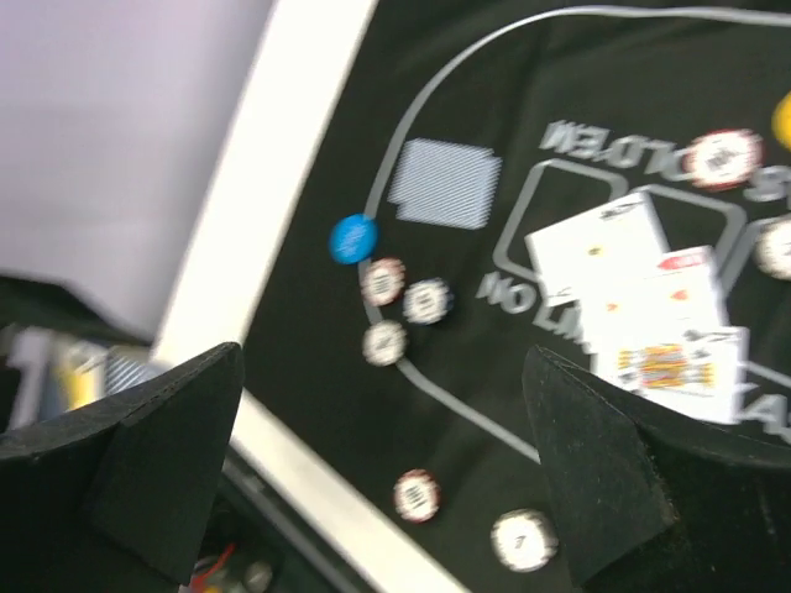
**Question:** If the image were rotated a full 360 degrees, which side would the yellow big-blind disc seen at column 781, row 120 be on, left or right?
**Answer:** right

**Question:** Numbering them 1 and 2 from the left in this photo, which gets number 1, the yellow big-blind disc seen at column 781, row 120 or the red-edged chip seen at column 415, row 491?
**Answer:** the red-edged chip

**Question:** Suppose a laser rangefinder on the camera measures both. Which reflection returns sooner, the yellow big-blind disc seen at column 781, row 120 or the blue disc seen at column 352, row 240?
**Answer:** the yellow big-blind disc

